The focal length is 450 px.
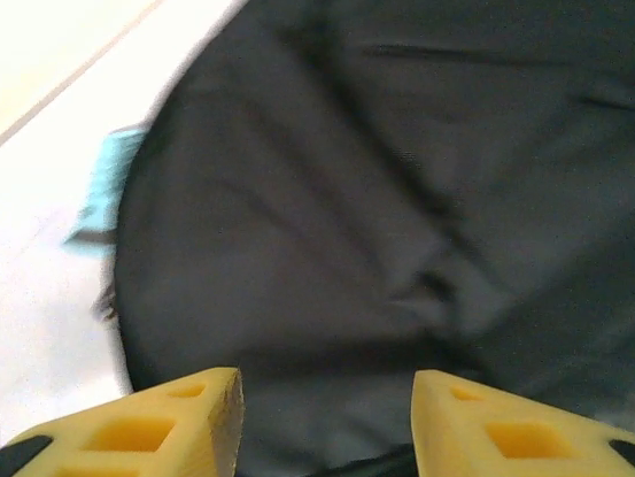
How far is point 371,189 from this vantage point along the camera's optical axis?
0.835 ft

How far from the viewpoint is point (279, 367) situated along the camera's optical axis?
0.866 feet

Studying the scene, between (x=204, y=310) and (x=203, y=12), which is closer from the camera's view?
(x=204, y=310)

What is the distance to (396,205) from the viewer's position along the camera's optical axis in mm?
245

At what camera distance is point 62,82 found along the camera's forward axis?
2.038 ft

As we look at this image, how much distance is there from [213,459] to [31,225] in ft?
2.203

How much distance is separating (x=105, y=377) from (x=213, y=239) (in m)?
0.317

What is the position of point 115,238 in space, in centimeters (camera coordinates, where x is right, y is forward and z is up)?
(-15.9, 35.3, 0.0)

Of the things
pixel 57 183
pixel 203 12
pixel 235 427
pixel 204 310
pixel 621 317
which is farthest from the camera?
pixel 57 183

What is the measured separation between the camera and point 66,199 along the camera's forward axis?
1.927 feet

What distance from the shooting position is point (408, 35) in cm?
25.7

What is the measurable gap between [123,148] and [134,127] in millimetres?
43

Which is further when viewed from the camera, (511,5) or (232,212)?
(232,212)

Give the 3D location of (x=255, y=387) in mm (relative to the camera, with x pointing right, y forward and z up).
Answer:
(-36, 266, -87)

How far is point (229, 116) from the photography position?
311 mm

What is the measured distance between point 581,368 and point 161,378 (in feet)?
0.822

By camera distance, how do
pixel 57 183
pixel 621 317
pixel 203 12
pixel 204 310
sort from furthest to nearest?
pixel 57 183 > pixel 203 12 > pixel 204 310 > pixel 621 317

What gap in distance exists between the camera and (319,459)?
0.237 meters

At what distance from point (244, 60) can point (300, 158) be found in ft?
0.271

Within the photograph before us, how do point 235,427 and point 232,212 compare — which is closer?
point 235,427

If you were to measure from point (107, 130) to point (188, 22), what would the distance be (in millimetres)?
169

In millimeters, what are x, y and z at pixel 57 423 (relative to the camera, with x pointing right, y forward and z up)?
(-40, 69, -28)

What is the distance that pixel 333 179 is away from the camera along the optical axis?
0.267 m
